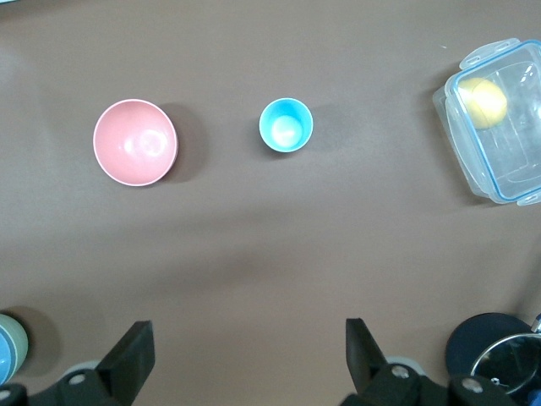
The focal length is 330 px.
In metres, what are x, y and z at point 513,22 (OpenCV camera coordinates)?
(0.376, -0.284, 0.508)

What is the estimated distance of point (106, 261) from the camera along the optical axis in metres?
0.59

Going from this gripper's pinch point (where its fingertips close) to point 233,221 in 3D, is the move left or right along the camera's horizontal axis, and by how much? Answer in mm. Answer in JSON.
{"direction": "left", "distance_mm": 57}

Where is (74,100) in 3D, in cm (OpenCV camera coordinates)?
(-34.2, -18.0, 56.0)

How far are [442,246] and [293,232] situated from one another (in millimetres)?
253

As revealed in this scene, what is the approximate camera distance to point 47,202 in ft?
1.91

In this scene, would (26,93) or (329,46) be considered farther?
(26,93)

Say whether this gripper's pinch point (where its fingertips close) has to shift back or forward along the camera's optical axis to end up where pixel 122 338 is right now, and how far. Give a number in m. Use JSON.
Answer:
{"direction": "back", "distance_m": 0.034}

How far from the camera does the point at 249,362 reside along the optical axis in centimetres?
59.4

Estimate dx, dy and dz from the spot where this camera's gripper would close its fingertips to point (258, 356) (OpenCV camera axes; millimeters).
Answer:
(-15, 217, 428)

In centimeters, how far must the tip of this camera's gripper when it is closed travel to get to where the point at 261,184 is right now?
40.4

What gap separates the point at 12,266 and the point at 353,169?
64.2cm

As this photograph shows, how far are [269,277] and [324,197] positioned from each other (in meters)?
0.17

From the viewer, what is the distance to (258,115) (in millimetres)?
545

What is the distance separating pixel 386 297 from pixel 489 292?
0.17 metres

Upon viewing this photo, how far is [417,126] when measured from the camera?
0.53 m

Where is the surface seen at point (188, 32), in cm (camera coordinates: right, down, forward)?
(-13.8, -28.4, 53.6)

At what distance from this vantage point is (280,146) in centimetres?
53.5

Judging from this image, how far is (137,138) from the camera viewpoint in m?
0.54

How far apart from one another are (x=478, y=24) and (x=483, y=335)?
1.606 ft

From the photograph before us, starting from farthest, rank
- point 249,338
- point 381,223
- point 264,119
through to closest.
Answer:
point 249,338 > point 381,223 > point 264,119

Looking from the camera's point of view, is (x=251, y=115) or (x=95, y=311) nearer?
(x=251, y=115)

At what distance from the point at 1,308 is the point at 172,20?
610 millimetres

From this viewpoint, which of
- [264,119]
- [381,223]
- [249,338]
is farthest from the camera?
[249,338]

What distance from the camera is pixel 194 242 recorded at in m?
0.57

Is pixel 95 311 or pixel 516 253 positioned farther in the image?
pixel 95 311

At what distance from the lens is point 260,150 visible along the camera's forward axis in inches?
21.67
